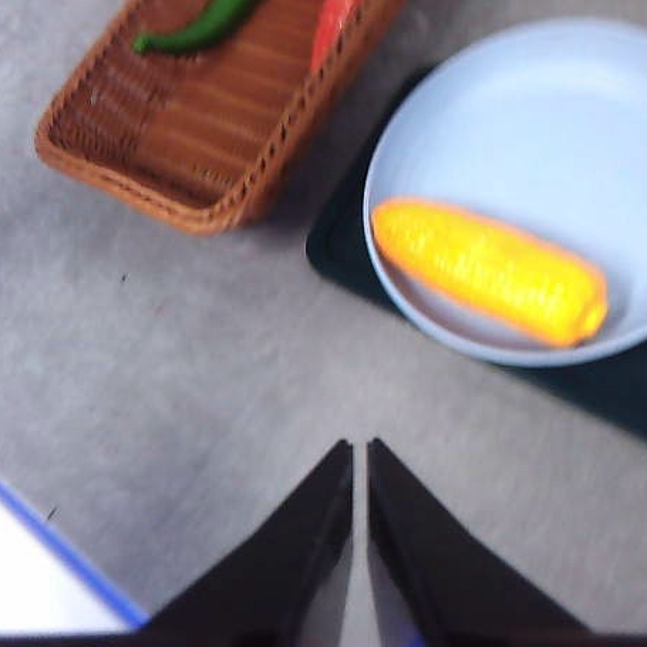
What's the grasp width for the corn at <502, 270> (inches)?
=> 1.9 inches
Work out how far the corn at <502, 270> is from the plate at <590, 134>. Answer in inches.
=> 4.6 inches
Compute the real length of the corn at <502, 270>. Answer in inches.
=> 5.4 inches
Need to know the nearer one: the corn at <502, 270> or the plate at <590, 134>.
=> the corn
